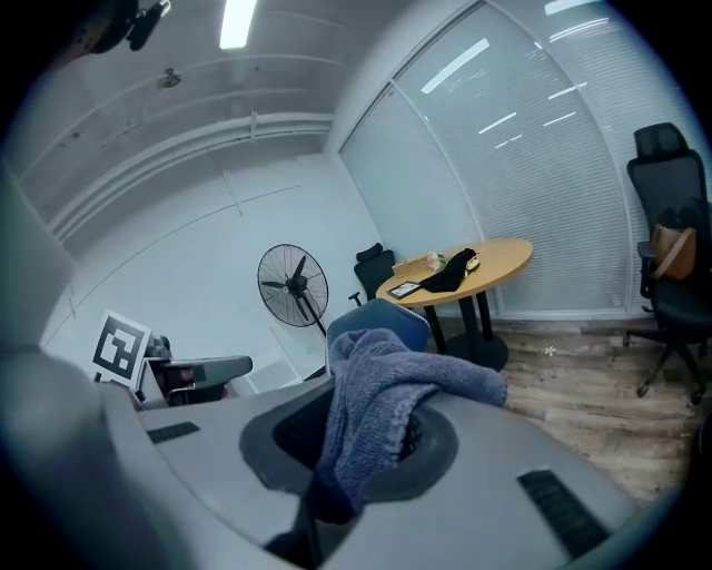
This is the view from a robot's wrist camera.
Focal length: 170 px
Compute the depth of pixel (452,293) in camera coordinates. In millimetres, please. 580 millimetres.
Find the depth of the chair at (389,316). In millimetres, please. 681 millimetres.
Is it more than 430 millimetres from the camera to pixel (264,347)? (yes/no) Yes.
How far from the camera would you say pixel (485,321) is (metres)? 1.066 metres.
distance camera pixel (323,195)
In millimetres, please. 1893 millimetres.
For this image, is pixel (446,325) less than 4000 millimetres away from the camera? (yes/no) Yes.
